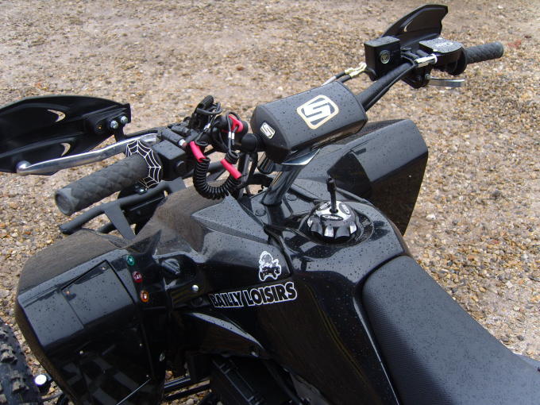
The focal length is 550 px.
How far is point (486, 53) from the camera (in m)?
0.947
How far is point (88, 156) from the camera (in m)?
0.640
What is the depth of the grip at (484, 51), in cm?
96.3
